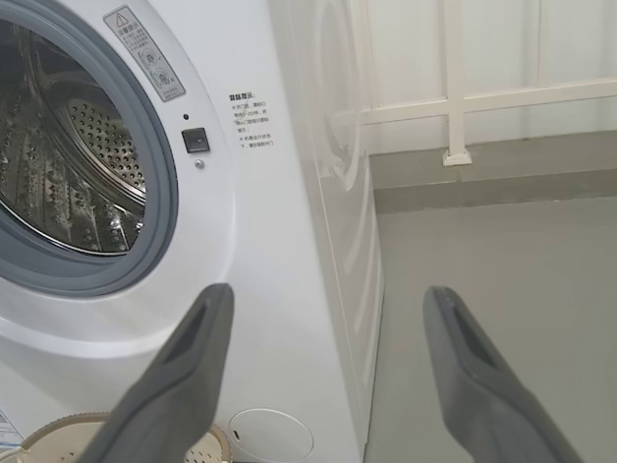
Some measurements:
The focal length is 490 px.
Prompt: pixel [403, 391] further from lens than pixel [436, 246]
Response: No.

Prompt: pixel [390, 60] further from lens than pixel [111, 272]
Response: Yes.

Prompt: pixel [33, 196] further from lens than pixel [553, 84]
Response: No.

Prompt: distance from pixel [111, 272] to pixel [390, 60]? Use inches. A rough figure will do. Use a full sentence.
Response: The straight-line distance between pixel [111, 272] and pixel [390, 60] is 35 inches.

Prompt: What's the distance to pixel [31, 365] from the camera position? Use inches. A rough figure will do. Use a full sentence.
Response: Along the camera's viewing axis, pixel [31, 365] is 24 inches out.

